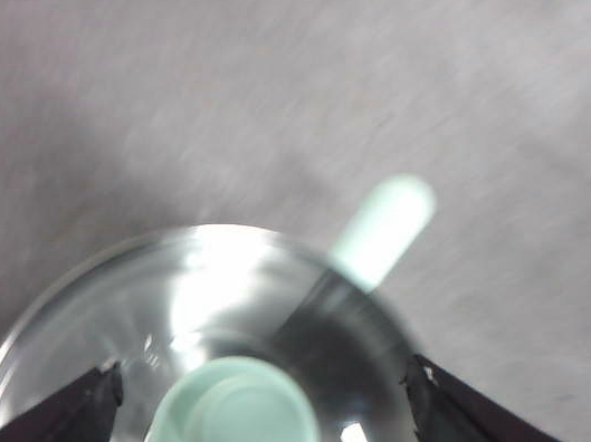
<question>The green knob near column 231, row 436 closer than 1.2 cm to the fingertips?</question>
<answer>No.</answer>
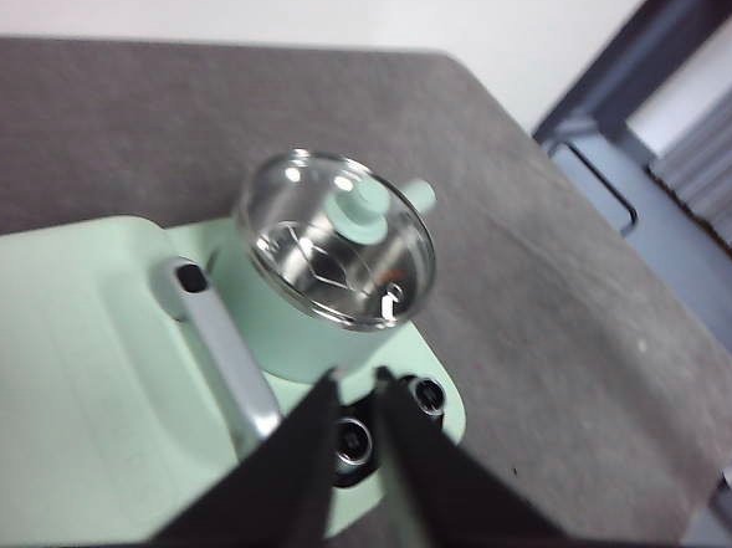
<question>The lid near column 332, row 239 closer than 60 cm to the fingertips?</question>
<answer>Yes.</answer>
